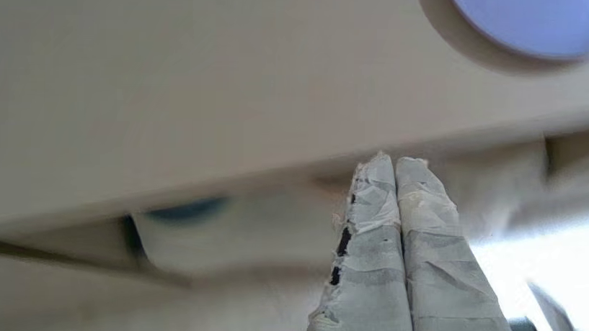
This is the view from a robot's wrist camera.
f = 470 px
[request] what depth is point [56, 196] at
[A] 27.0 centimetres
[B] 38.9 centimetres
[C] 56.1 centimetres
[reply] B
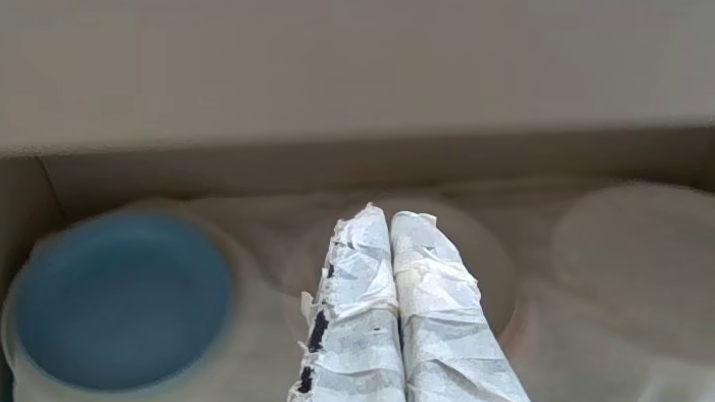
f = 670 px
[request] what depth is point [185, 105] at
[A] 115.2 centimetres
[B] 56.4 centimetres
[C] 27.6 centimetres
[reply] C
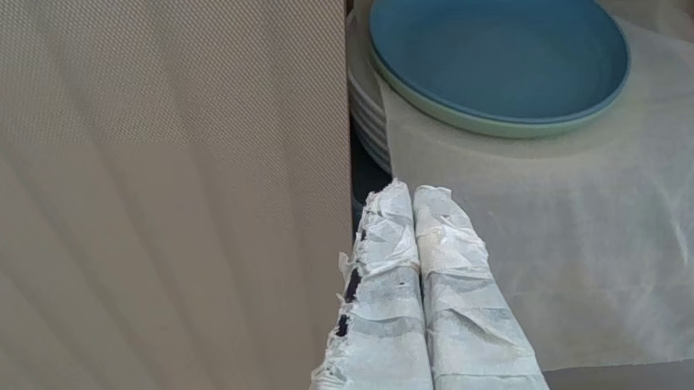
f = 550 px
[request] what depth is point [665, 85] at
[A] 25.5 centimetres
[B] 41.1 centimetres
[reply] B
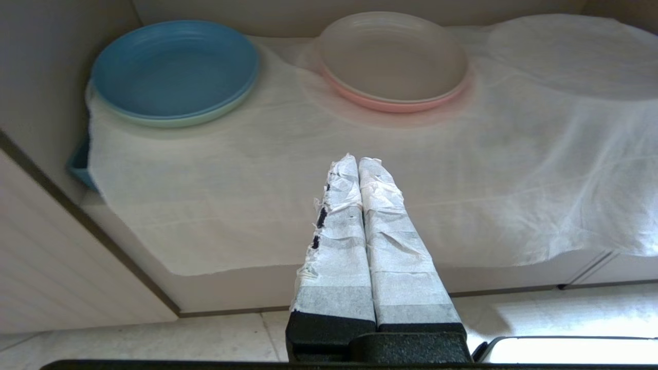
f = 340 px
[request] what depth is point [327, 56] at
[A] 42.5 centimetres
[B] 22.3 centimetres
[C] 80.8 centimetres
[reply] A
